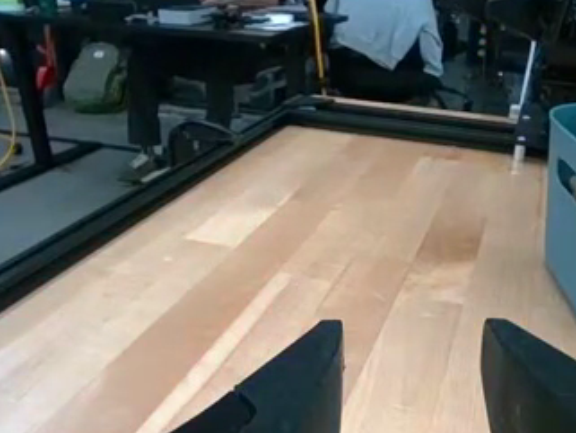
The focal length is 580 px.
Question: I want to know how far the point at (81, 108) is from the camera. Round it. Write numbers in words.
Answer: Four hundred sixteen centimetres

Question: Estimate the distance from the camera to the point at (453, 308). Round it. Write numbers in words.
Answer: Forty centimetres

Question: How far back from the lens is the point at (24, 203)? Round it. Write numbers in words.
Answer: Two hundred eighty centimetres

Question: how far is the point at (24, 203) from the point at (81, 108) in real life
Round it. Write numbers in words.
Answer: One hundred fifty-three centimetres

